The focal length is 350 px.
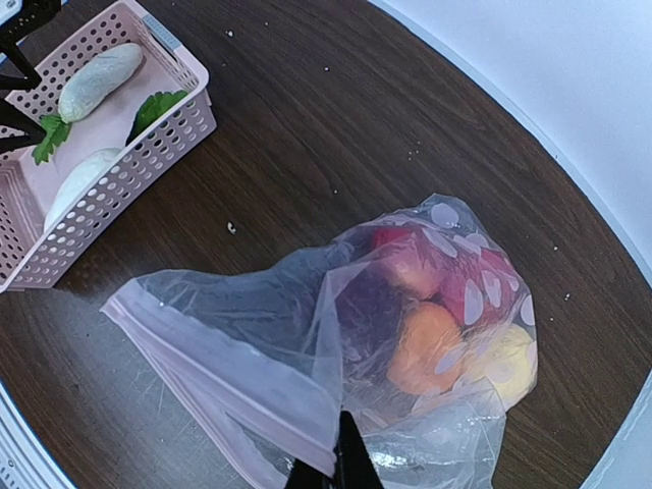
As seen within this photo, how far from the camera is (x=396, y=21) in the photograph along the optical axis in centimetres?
39.2

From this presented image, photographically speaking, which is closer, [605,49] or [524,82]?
[605,49]

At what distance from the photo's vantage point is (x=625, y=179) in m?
0.32

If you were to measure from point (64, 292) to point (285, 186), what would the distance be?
0.27 m

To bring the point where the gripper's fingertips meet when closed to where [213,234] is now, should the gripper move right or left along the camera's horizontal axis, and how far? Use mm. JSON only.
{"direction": "left", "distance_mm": 116}

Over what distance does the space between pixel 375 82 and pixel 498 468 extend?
1.508 ft

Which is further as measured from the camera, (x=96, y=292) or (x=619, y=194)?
(x=619, y=194)

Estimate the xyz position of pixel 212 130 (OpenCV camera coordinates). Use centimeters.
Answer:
(-12.7, -12.0, 34.3)

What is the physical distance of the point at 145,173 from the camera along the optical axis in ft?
0.99

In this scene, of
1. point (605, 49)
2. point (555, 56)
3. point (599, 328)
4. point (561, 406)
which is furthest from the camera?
point (599, 328)

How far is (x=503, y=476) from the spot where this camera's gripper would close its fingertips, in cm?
34.6

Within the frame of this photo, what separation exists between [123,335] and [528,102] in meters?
0.54

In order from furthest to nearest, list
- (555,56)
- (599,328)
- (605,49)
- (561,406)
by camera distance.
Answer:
(599,328), (561,406), (555,56), (605,49)

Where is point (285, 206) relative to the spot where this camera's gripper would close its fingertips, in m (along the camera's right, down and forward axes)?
(-0.045, -0.090, 0.241)

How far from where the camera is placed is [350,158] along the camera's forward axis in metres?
0.35

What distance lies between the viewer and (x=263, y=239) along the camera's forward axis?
325 millimetres

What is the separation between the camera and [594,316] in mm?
334

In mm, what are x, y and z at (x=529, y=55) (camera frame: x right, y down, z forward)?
(232, -219, 318)

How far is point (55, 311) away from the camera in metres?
0.29

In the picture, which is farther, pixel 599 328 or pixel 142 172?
pixel 599 328

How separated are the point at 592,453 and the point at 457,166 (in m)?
0.41

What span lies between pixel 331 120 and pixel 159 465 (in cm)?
40.8

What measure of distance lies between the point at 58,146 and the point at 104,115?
7.4cm

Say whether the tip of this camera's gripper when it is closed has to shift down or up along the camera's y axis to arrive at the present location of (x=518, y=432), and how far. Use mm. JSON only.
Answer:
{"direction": "down", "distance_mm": 155}

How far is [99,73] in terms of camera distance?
0.30m

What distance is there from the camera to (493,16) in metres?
0.31

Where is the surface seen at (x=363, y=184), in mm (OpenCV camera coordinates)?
(32, -58, 342)
